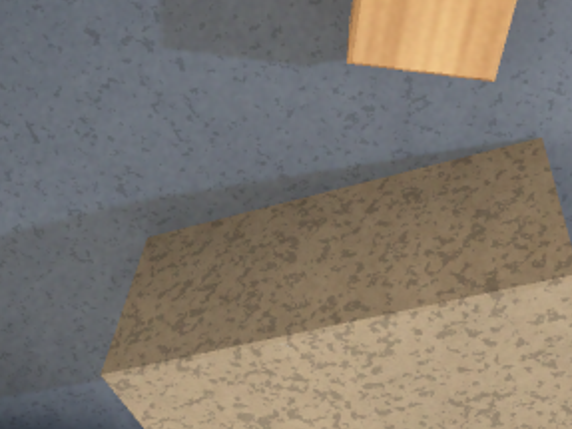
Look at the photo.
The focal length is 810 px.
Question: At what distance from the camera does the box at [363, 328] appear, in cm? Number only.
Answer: 17.9

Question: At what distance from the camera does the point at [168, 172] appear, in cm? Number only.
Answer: 22.1

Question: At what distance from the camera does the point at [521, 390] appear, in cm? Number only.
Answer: 18.8

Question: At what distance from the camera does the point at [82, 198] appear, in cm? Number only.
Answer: 23.0

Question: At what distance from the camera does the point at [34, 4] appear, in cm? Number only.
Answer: 19.2

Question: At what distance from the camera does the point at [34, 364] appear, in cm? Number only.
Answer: 27.9

